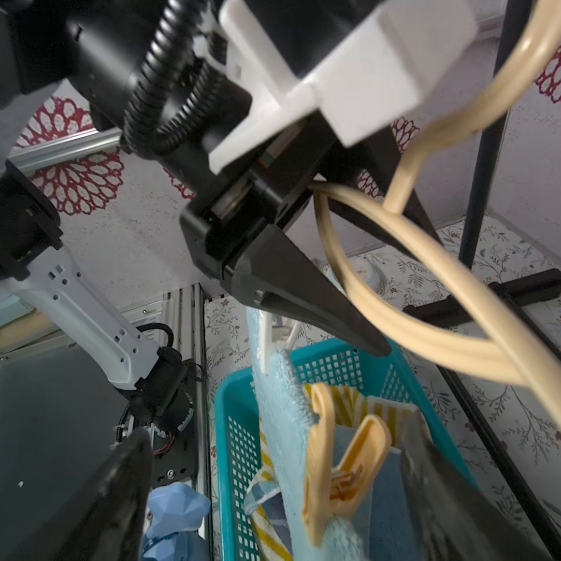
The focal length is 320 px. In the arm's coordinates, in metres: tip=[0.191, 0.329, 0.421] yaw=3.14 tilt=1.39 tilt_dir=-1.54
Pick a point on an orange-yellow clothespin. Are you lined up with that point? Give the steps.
Orange-yellow clothespin: pixel (360, 463)
Where the gripper would land if lowered vertically: (305, 517)
Gap right in the picture ≈ 0.024 m
Gap up in the picture ≈ 0.013 m
Picture right, in the arm's axes = (cos(yaw), sin(yaw)) = (cos(3.14), sin(3.14)) = (-1.000, 0.002)
Picture up, in the arm's axes = (-sin(yaw), cos(yaw)) = (-0.002, -1.000)
Move = gap right × picture right + gap up × picture up = 0.024 × (-1.000, 0.002) + 0.013 × (-0.002, -1.000) = (-0.024, -0.013) m
Goal = tip + move = (0.191, 0.329) + (-0.024, -0.013) = (0.167, 0.316) m
Length of the move = √((-0.024)² + (-0.013)²) = 0.027 m
Lined up (within 0.02 m)? 0.027 ≥ 0.02, so no
